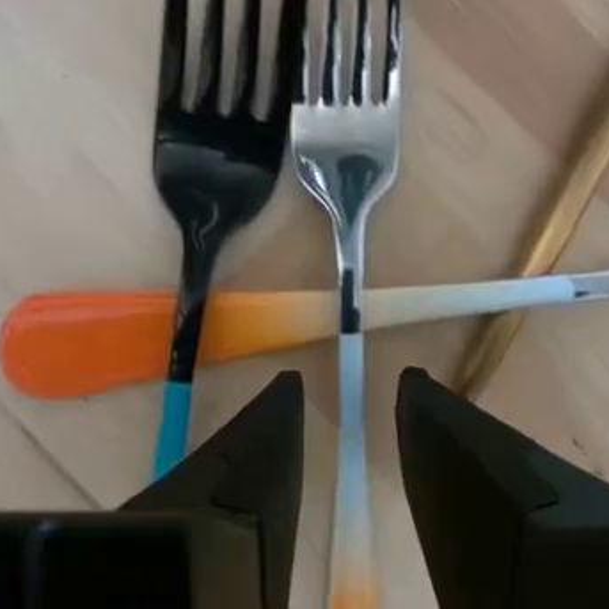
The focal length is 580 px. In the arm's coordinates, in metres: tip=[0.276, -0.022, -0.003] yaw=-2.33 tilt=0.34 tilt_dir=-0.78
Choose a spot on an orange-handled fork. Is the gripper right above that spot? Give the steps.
Orange-handled fork: pixel (450, 308)
Where the gripper would land: (353, 383)
Gap right in the picture ≈ 0.019 m
Gap up in the picture ≈ 0.015 m
Picture right, in the arm's axes = (cos(yaw), sin(yaw)) = (cos(-2.33), sin(-2.33)) = (-0.688, -0.725)
Picture up, in the arm's axes = (-sin(yaw), cos(yaw)) = (0.725, -0.688)
Move = gap right * picture right + gap up * picture up = 0.019 * (-0.688, -0.725) + 0.015 * (0.725, -0.688) = (-0.002, -0.024) m
New position = tip + move = (0.276, -0.022) + (-0.002, -0.024) = (0.274, -0.046) m
Distance to move = sqrt((-0.002)^2 + (-0.024)^2) = 0.024 m
Lined up (within 0.02 m)? 0.024 >= 0.02, so no
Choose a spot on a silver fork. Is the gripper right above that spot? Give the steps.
Silver fork: pixel (347, 166)
Where the gripper would land: (353, 383)
Gap right in the picture ≈ -0.002 m
Gap up in the picture ≈ 0.043 m
Picture right, in the arm's axes = (cos(yaw), sin(yaw)) = (cos(-2.33), sin(-2.33)) = (-0.688, -0.725)
Picture up, in the arm's axes = (-sin(yaw), cos(yaw)) = (0.725, -0.688)
Move = gap right * picture right + gap up * picture up = -0.002 * (-0.688, -0.725) + 0.043 * (0.725, -0.688) = (0.033, -0.028) m
New position = tip + move = (0.276, -0.022) + (0.033, -0.028) = (0.309, -0.050) m
Distance to move = sqrt(0.033^2 + (-0.028)^2) = 0.043 m
Lined up (within 0.02 m)? 0.043 >= 0.02, so no
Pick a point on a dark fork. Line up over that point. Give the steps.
Dark fork: pixel (212, 148)
Where the gripper would land: (353, 383)
Gap right in the picture ≈ -0.029 m
Gap up in the picture ≈ 0.046 m
Picture right, in the arm's axes = (cos(yaw), sin(yaw)) = (cos(-2.33), sin(-2.33)) = (-0.688, -0.725)
Picture up, in the arm's axes = (-sin(yaw), cos(yaw)) = (0.725, -0.688)
Move = gap right * picture right + gap up * picture up = -0.029 * (-0.688, -0.725) + 0.046 * (0.725, -0.688) = (0.053, -0.011) m
New position = tip + move = (0.276, -0.022) + (0.053, -0.011) = (0.329, -0.033) m
Distance to move = sqrt(0.053^2 + (-0.011)^2) = 0.054 m
Lined up before the move (within 0.02 m)? 0.054 >= 0.02, so no
